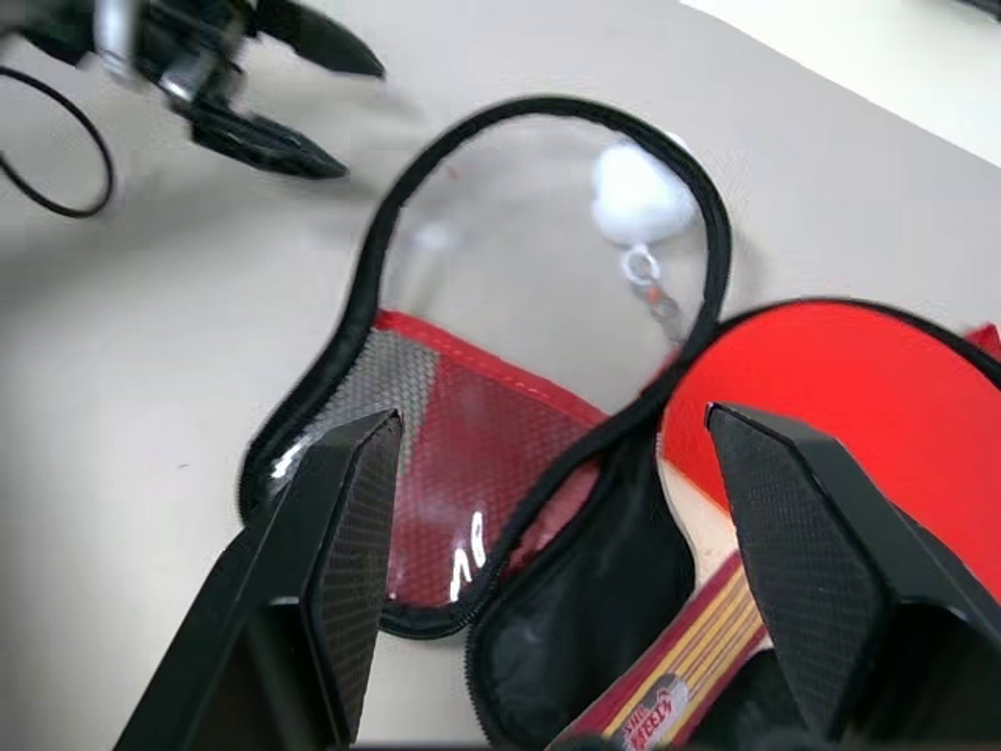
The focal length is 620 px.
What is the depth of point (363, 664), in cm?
7.8
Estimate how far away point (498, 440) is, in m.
0.267
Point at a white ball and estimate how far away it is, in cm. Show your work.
Location: (645, 204)
Opposite edges: (596, 161), (670, 235)
Span in pixels = √((670 − 596)² + (235 − 161)²) = 105 px
Physical span ≈ 5.7 cm
Distance = focal length × physical span / span in pixels = 620 × 5.7 / 105 = 33.7 cm
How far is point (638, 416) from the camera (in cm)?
26.5
